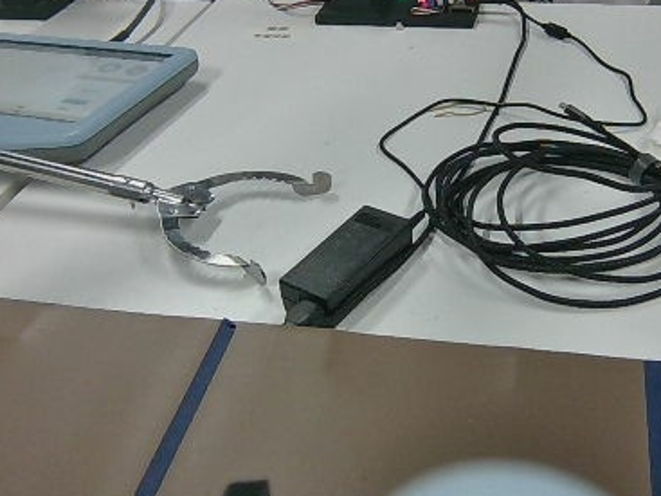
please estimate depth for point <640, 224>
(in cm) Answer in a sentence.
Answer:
The camera sees point <640, 224> at a depth of 61.8 cm.
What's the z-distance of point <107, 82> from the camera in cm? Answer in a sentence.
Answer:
The distance between the lens and point <107, 82> is 87.7 cm.
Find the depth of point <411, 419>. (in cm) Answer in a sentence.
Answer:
The camera's distance to point <411, 419> comes out to 42.5 cm.
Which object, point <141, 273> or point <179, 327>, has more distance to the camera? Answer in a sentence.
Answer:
Of point <141, 273> and point <179, 327>, the more distant from the viewpoint is point <141, 273>.
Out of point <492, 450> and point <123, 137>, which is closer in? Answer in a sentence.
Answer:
The nearer to the camera, of point <492, 450> and point <123, 137>, is point <492, 450>.
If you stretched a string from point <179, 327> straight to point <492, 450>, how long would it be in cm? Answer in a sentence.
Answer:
The direct distance between point <179, 327> and point <492, 450> works out to 19.7 cm.
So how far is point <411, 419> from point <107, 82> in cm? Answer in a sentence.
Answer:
A string stretched from point <411, 419> to point <107, 82> would measure 58.4 cm.
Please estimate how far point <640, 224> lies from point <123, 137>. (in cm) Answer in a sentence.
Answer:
Measured in 3D, the distance from point <640, 224> to point <123, 137> is 50.2 cm.
